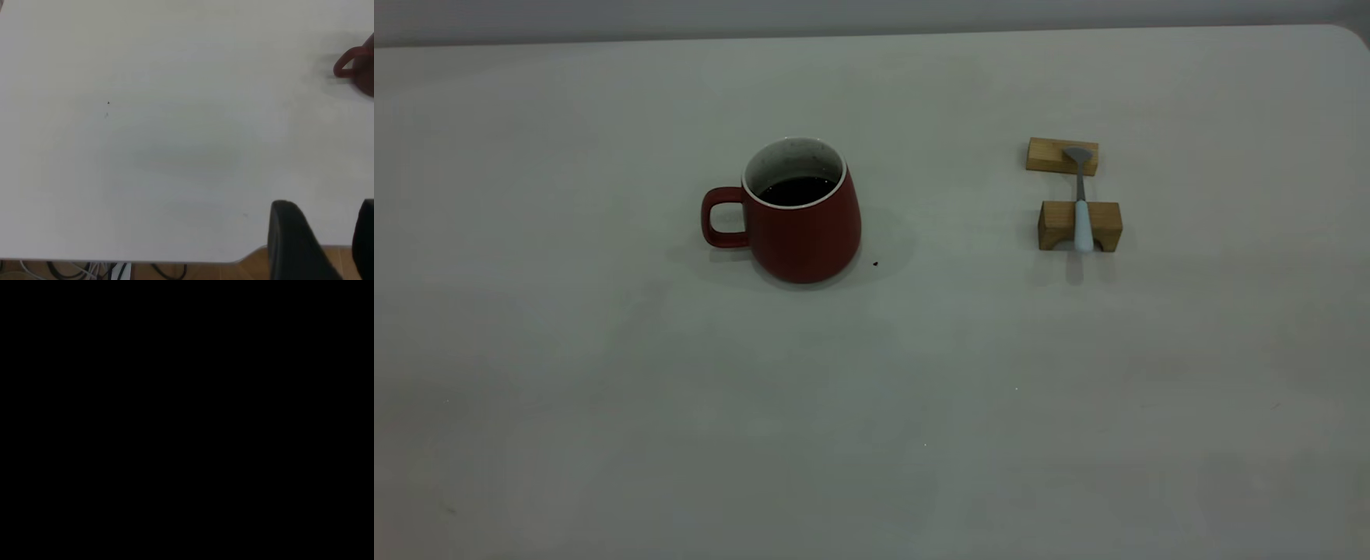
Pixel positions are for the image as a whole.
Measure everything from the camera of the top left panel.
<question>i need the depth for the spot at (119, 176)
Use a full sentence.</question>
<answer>From the lens, the spot at (119, 176) is about 51.0 cm away.</answer>
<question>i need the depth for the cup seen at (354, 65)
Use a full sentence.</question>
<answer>From the lens, the cup seen at (354, 65) is about 54.5 cm away.</answer>
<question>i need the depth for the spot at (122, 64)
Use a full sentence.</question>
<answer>From the lens, the spot at (122, 64) is about 60.1 cm away.</answer>
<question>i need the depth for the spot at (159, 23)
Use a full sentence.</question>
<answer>From the lens, the spot at (159, 23) is about 63.9 cm away.</answer>
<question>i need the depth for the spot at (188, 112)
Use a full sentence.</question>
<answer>From the lens, the spot at (188, 112) is about 55.4 cm away.</answer>
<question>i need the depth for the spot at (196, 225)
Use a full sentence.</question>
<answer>From the lens, the spot at (196, 225) is about 47.4 cm away.</answer>
